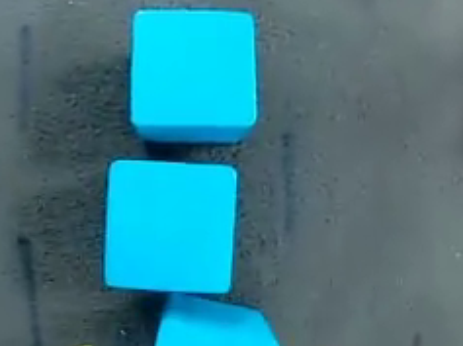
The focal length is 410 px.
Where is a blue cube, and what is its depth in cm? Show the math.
Pixel: (192, 79)
Edges: (131, 76), (254, 76)
Apparent size = 254 - 131 = 123 px
Real size: about 2.9 cm
Depth = focal length * real size / apparent size = 410 * 2.9 / 123 = 9.7 cm
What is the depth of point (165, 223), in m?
0.09
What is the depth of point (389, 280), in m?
0.13
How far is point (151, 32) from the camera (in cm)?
9.4
